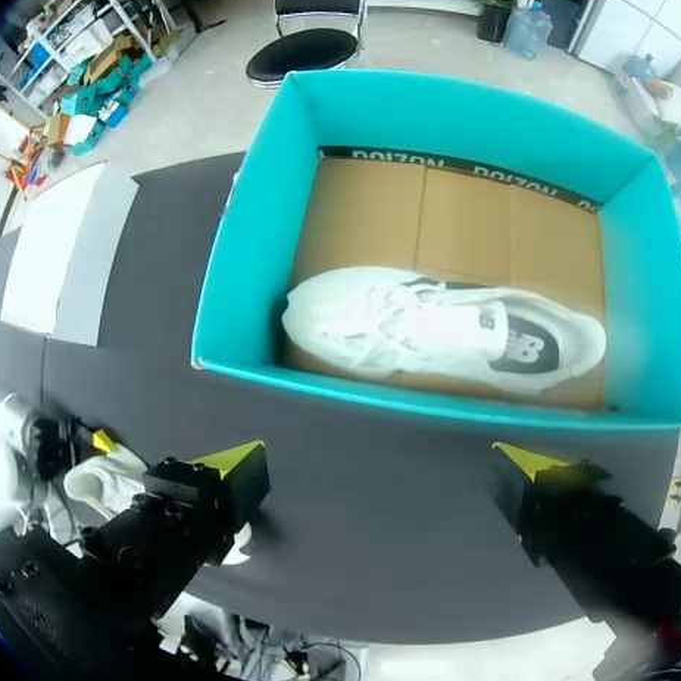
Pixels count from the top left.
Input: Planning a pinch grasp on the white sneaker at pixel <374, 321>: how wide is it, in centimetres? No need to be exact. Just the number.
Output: 7
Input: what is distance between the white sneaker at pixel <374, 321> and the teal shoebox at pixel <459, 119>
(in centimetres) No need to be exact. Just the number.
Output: 23
